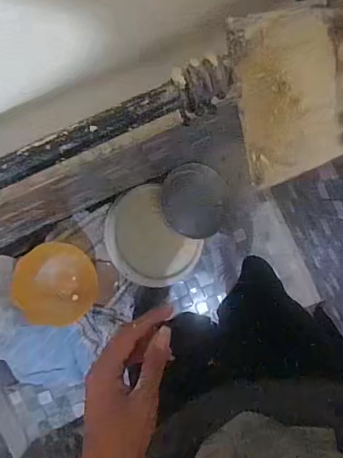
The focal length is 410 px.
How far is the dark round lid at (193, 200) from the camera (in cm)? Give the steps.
Edge pixels: (194, 162), (194, 239)
Real span ≈ 24.7 cm
Apparent span = 239 − 162 = 77 px
Depth = focal length × real span ÷ apparent span = 410 × 24.7 ÷ 77 = 131.5 cm
